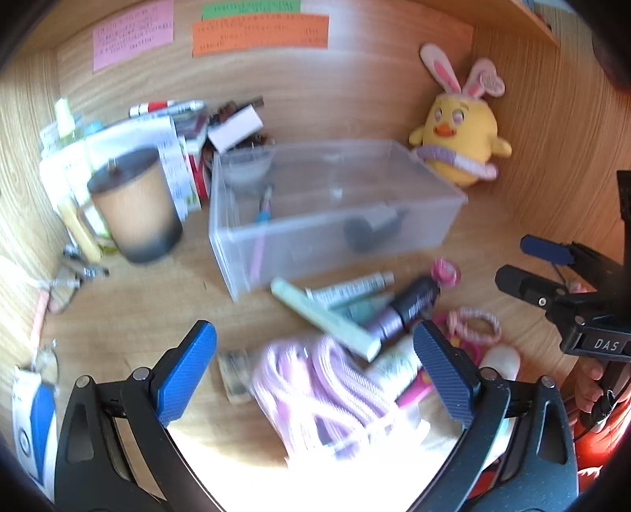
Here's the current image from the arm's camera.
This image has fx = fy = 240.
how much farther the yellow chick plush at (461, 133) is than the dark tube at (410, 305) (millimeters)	134
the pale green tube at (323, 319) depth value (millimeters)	178
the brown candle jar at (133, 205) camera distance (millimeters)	180
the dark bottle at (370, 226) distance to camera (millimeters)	208
